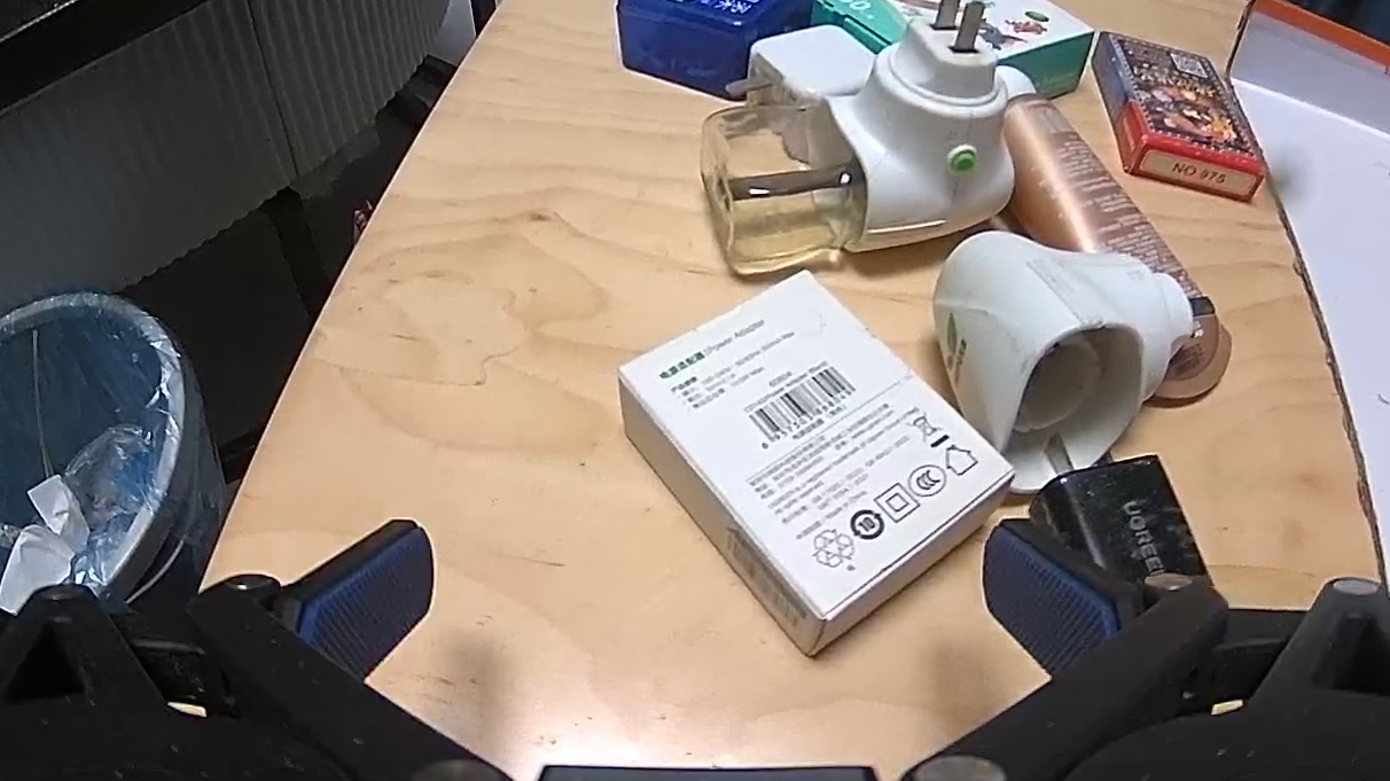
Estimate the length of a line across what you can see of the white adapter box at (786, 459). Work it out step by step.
Actual size ≈ 5.6 cm
Edge pixels: (701, 529), (904, 365)
Size in the image = √((904 - 701)² + (529 - 365)²) = 261 px
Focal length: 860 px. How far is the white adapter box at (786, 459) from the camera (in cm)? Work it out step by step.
Distance = focal length · actual size / size in the image = 860 · 5.6 / 261 = 18.5 cm
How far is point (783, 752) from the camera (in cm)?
15.3
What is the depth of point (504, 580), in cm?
17.6
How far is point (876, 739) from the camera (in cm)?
15.5
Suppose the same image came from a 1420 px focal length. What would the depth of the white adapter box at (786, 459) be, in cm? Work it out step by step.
Distance = focal length · actual size / size in the image = 1420 · 5.6 / 261 = 30.5 cm
